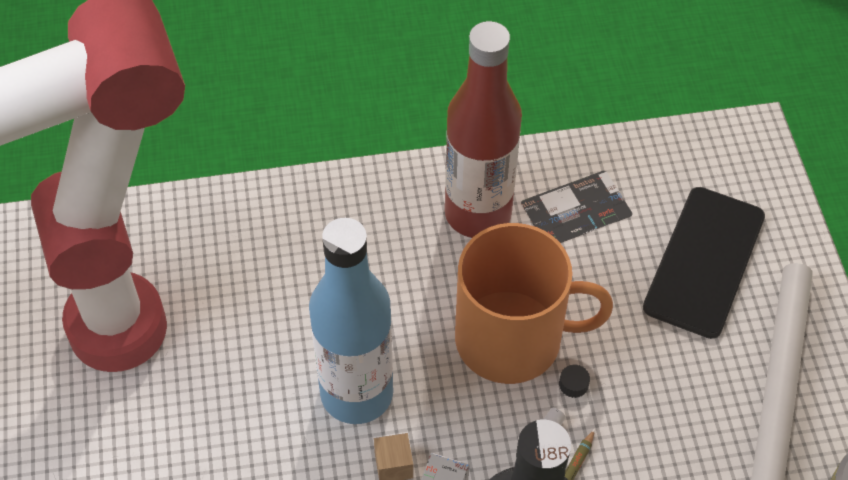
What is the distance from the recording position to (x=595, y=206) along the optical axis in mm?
1240

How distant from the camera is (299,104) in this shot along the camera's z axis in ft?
7.513

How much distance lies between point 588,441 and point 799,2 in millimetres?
1522

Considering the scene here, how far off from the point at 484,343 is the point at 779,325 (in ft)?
0.825

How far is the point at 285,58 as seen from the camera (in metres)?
2.344

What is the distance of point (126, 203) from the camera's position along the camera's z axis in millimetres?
1241

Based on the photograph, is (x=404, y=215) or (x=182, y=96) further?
(x=404, y=215)

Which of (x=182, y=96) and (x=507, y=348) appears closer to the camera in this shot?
(x=182, y=96)

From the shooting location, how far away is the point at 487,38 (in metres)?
1.043

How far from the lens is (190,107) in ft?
7.499

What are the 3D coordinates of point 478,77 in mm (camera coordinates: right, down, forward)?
(42, -124, 1064)

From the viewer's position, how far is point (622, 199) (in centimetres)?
124.4

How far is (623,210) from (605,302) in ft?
0.527

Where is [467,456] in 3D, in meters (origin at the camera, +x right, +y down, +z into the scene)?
(0.035, 0.172, 1.109)

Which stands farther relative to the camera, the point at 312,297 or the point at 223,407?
the point at 223,407

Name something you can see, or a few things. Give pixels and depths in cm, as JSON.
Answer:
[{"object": "bottle", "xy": [482, 137], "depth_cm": 110.3}]

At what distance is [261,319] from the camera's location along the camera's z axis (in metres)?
1.176

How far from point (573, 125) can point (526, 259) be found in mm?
1158
